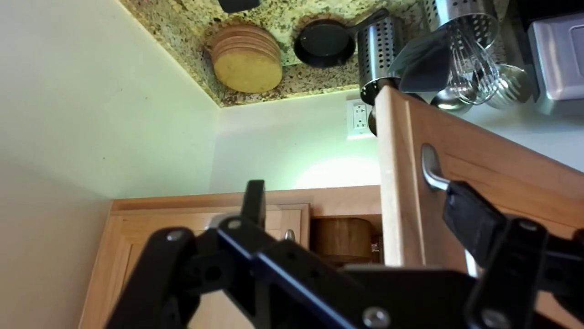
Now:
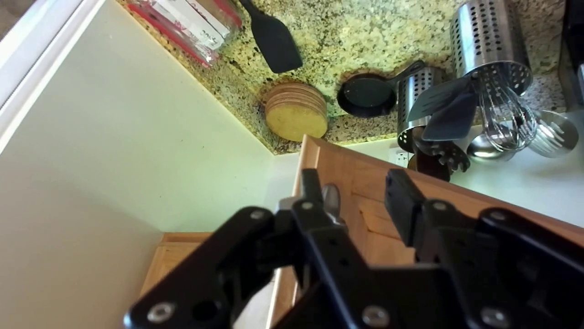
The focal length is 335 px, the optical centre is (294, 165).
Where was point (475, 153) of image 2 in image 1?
[439, 106]
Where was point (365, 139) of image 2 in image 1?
[321, 90]
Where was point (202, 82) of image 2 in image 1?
[138, 17]
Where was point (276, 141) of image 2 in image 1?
[222, 92]
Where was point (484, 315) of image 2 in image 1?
on the gripper
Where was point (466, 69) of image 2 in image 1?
[440, 20]
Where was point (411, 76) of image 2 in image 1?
[373, 24]
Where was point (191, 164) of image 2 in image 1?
[135, 118]
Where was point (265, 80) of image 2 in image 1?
[212, 21]
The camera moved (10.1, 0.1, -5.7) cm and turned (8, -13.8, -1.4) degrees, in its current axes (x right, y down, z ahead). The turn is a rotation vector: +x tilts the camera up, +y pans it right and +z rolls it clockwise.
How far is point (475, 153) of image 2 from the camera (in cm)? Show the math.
Match in image 1: (439, 106)
Lens distortion: small
Without the rotation = (439, 106) rotated by (-8, 13.8, 1.4) degrees = (546, 153)
Parallax in x = 546 - 475 = 71 px
Pixels from centre = 546 - 294 = 252 px
Depth = (focal length * move right - pixels from centre * move ahead) / parallax = (335 * 10.1 - 252 * (-5.7)) / 71 = (3383.5 - (-1436.4)) / 71 = 4819.9 / 71 = 67.9 cm
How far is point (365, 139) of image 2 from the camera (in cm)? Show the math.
Match in image 1: (321, 90)
Lens distortion: small
Without the rotation = (321, 90) rotated by (-8, 13.8, 1.4) degrees = (405, 137)
Parallax in x = 405 - 365 = 40 px
Pixels from centre = 405 - 294 = 111 px
Depth = (focal length * move right - pixels from centre * move ahead) / parallax = (335 * 10.1 - 111 * (-5.7)) / 40 = (3383.5 - (-632.7)) / 40 = 4016.2 / 40 = 100.4 cm
